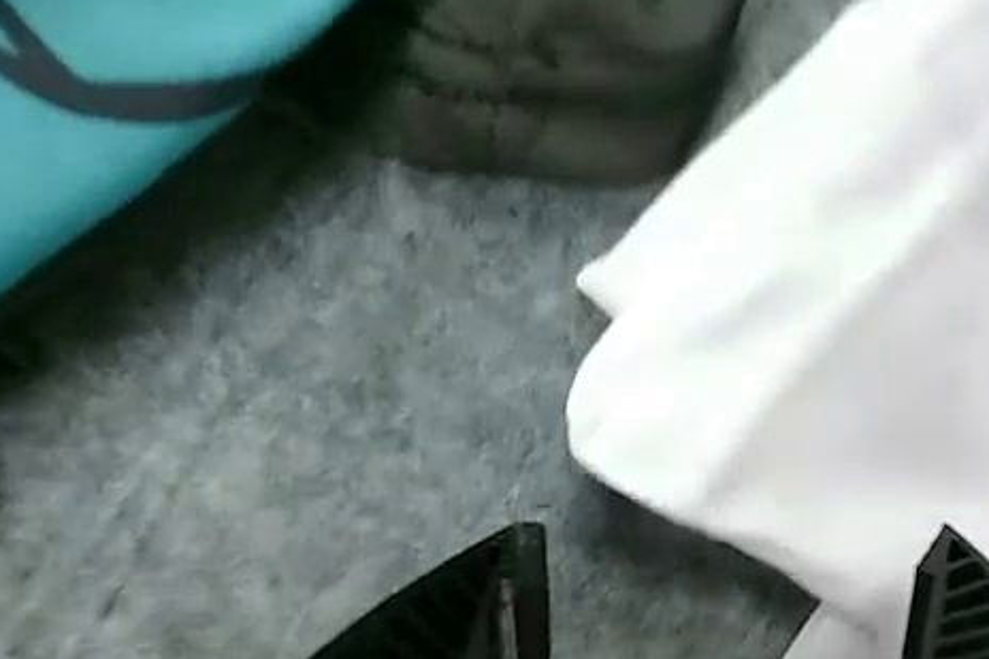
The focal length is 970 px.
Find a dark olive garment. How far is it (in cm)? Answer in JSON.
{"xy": [563, 22], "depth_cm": 12.1}
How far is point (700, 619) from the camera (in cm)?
15.4
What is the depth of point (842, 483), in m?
0.141
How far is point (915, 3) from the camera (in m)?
0.136
